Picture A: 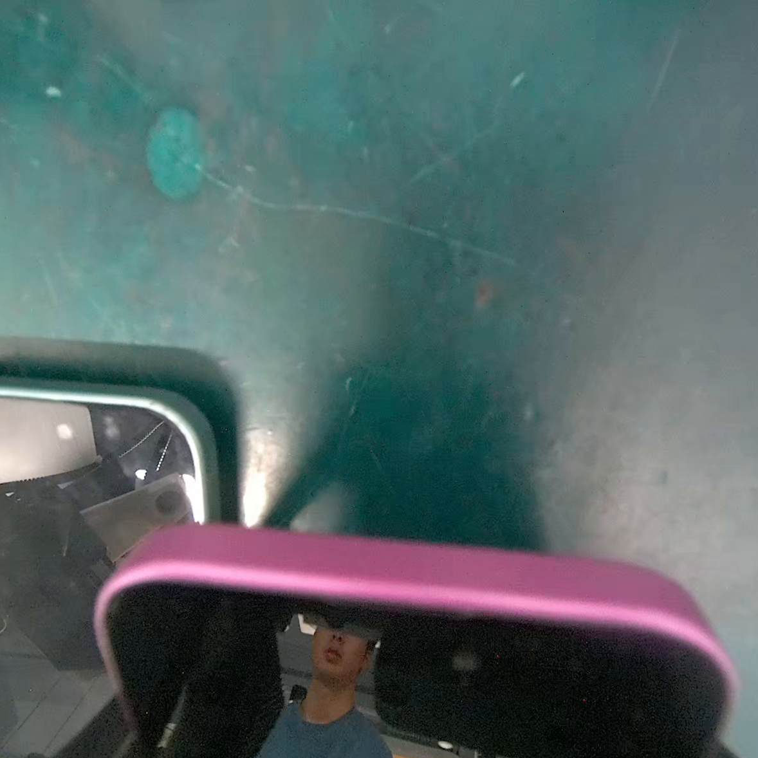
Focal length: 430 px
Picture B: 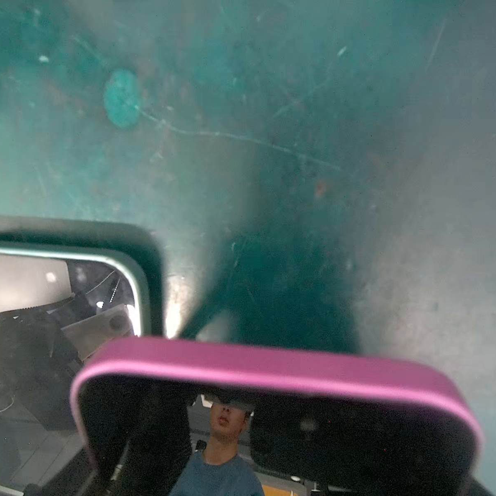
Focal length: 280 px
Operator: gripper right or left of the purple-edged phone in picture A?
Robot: Left
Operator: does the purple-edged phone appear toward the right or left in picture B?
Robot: Right
